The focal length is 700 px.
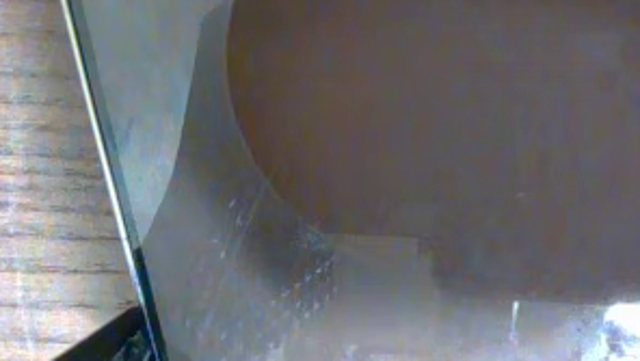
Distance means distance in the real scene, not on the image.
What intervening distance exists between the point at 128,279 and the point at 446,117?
51 mm

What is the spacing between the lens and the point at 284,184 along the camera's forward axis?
0.09 metres

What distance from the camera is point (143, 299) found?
10.0 cm

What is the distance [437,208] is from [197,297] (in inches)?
1.34

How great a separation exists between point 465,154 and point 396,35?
16 millimetres

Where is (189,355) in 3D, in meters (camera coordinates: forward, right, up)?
(0.103, -0.017, -0.023)

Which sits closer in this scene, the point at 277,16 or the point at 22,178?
the point at 277,16

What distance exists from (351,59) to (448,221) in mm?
23

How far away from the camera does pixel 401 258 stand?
8.9cm

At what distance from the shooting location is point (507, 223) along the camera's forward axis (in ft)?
0.28

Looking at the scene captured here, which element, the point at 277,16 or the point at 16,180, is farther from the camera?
the point at 16,180

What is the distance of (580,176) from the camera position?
0.08 meters

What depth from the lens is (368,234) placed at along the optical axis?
89mm

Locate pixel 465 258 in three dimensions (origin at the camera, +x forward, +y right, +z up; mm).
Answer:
(87, 18, -10)

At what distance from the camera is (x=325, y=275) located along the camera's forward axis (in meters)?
0.09

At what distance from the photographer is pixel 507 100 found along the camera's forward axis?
7.7cm

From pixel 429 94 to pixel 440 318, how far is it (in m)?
0.03

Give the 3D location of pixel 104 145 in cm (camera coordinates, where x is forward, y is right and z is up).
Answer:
(9.1, -2.5, 0.4)

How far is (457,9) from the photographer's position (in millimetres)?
74
